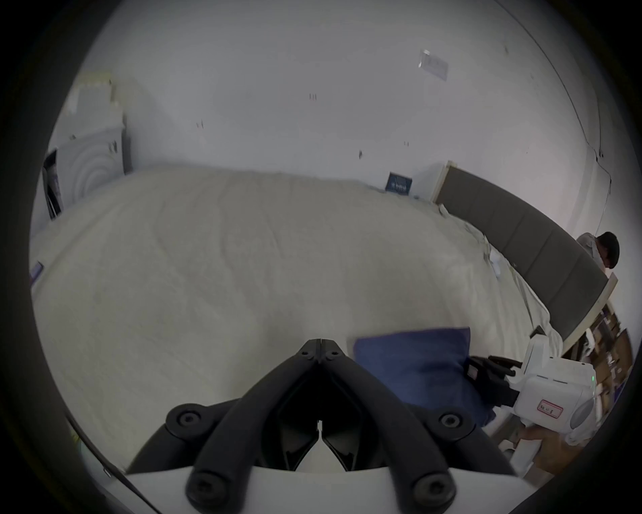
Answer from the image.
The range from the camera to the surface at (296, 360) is 8.4 centimetres.
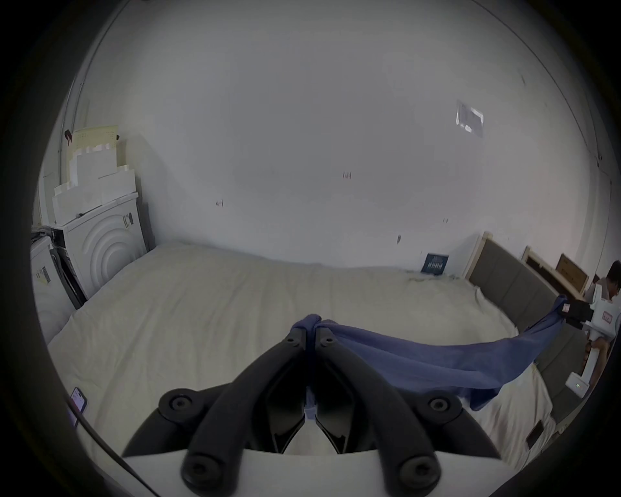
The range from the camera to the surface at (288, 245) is 97.8 centimetres.
